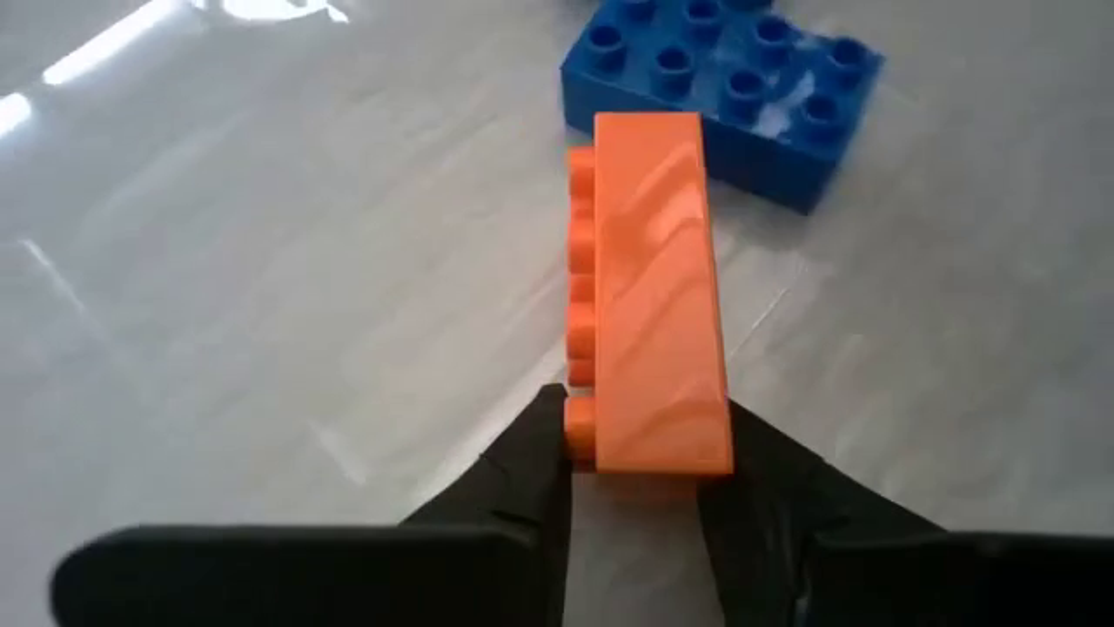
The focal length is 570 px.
Q1. If a point cloud filter discards everything beyond a cutoff distance, which of the orange block at (648, 425) or the blue block at (709, 58) could survive while the other is cut?
A1. the orange block

Q2. Imagine walking toward the camera from a point far beyond both objects along its line of sight. Which would you reach first, the blue block at (709, 58) or the orange block at (648, 425)?
A2. the blue block

